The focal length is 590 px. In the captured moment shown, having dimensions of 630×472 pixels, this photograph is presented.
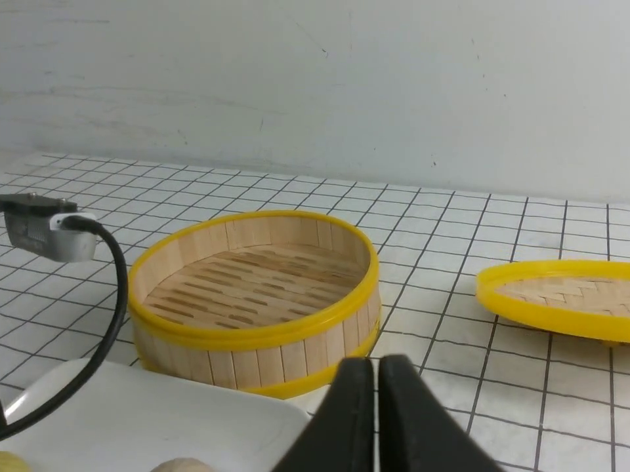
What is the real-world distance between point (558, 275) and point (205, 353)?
33.7 cm

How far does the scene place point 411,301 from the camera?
57.9cm

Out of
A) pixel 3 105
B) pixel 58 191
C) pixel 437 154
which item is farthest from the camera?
pixel 3 105

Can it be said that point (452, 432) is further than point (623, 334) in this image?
No

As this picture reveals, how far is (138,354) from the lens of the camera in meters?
0.537

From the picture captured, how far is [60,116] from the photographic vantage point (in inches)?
41.37

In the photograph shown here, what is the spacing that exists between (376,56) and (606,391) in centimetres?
51.7

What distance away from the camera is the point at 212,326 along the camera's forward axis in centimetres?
49.4

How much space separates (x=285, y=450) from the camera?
0.404 m

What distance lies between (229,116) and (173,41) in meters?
0.132

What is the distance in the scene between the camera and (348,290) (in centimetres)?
52.2

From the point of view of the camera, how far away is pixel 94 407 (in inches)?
18.15

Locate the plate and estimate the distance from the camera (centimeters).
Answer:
(147, 406), 45.5 centimeters

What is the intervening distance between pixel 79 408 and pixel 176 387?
0.075 meters

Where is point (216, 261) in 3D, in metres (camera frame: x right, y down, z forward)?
(-0.096, 0.026, 0.592)

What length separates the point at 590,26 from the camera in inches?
26.43

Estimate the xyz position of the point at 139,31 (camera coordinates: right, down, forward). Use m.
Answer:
(-0.261, -0.305, 0.914)

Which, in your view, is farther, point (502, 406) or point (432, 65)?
point (432, 65)
